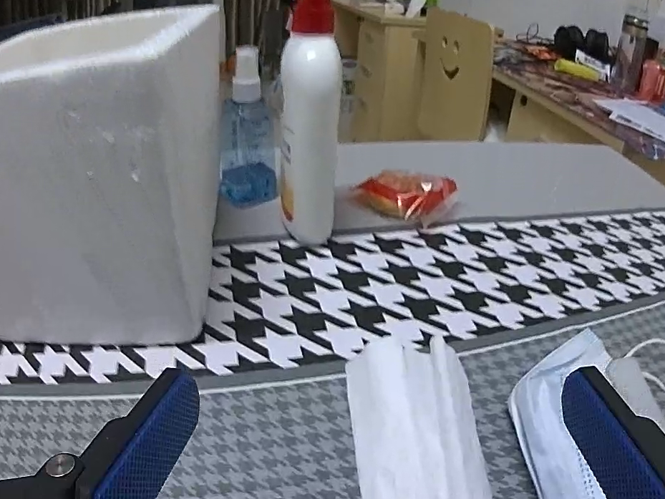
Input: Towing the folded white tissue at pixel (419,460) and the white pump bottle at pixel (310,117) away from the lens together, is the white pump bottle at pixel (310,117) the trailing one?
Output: No
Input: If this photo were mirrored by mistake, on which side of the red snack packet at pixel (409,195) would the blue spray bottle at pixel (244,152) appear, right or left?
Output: Right
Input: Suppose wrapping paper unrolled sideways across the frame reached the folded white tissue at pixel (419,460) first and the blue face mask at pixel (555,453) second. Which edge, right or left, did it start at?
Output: Left
